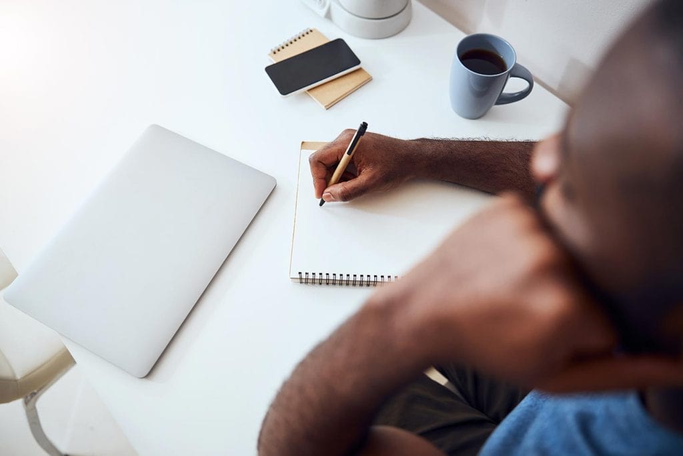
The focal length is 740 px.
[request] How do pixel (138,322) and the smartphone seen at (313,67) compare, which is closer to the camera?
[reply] Pixel (138,322)
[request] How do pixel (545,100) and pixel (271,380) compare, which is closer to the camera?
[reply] Pixel (271,380)
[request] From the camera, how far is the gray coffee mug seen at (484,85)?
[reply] 919 millimetres
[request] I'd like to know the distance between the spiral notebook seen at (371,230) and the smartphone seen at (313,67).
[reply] 266 millimetres
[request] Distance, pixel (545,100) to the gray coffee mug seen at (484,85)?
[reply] 132 millimetres
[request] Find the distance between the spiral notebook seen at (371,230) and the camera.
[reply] 888 millimetres
